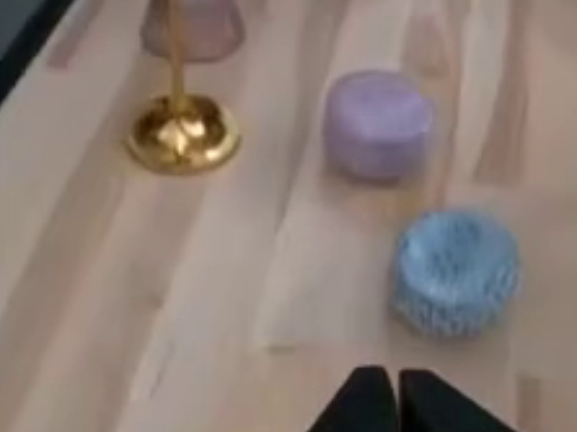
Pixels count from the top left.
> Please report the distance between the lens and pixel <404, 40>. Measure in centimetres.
roughly 57.5 centimetres
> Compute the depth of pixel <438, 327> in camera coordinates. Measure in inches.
roughly 15.3 inches
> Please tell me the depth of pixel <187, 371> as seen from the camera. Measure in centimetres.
roughly 38.8 centimetres
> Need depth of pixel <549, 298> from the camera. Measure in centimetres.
roughly 42.2 centimetres
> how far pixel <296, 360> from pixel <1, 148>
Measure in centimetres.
roughly 21.9 centimetres
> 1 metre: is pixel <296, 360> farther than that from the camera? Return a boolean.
false
